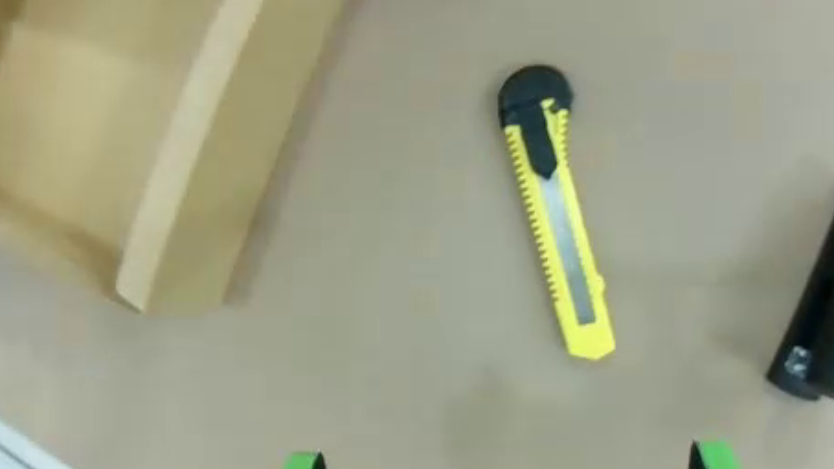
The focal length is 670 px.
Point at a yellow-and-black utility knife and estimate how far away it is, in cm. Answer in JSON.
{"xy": [537, 96], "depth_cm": 31.8}
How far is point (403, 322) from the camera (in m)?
0.330
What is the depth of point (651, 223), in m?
0.329
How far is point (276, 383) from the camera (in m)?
0.331
